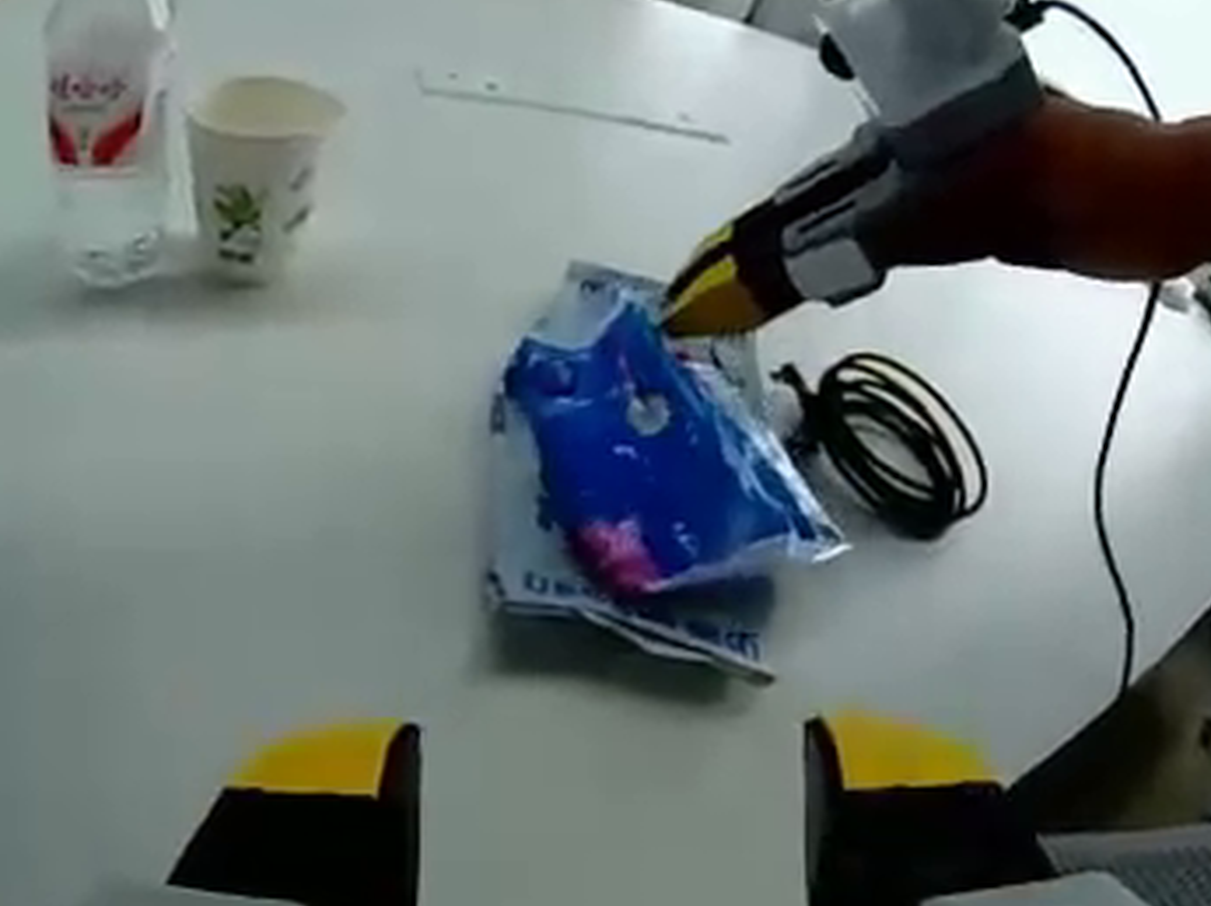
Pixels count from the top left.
**Question:** If you set the paper cup next to the blue plastic packet on a table, which would be smaller?
**Answer:** The paper cup.

**Question:** In the camera view, which way is the blue plastic packet from the paper cup: left or right?
**Answer:** Right.

**Question:** Which direction in the image, down or up, should the paper cup be moved toward the blue plastic packet?
**Answer:** Down.

